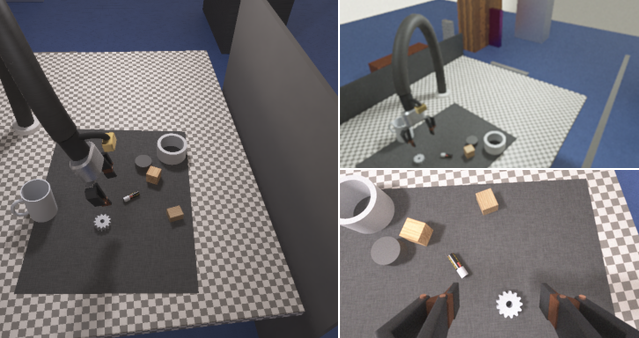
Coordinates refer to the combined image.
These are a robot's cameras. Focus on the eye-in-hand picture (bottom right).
Please say distance from gripper finger tip until the gear. Measure in inches. Round it. Tell me briefly.
The gap between the jaw tips and the gear is about 5 inches.
Please say distance from gripper finger tip until the battery. Measure in inches. Round it. Tell me briefly.
The gap between the jaw tips and the battery is about 5 inches.
Please say distance from gripper finger tip until the block at (487, 201). Measure in inches. Round it. Tell me briefly.
The gap between the jaw tips and the block at (487, 201) is about 8 inches.
Please say distance from gripper finger tip until the cylinder. Measure in inches. Round it. Tell me briefly.
The gap between the jaw tips and the cylinder is about 9 inches.
Please say distance from gripper finger tip until the roll of tape. Measure in inches. Round it. Tell me briefly.
The gap between the jaw tips and the roll of tape is about 11 inches.
Please say distance from gripper finger tip until the cube at (417, 231). Measure in inches. Round it. Tell me briefly.
The gap between the jaw tips and the cube at (417, 231) is about 8 inches.
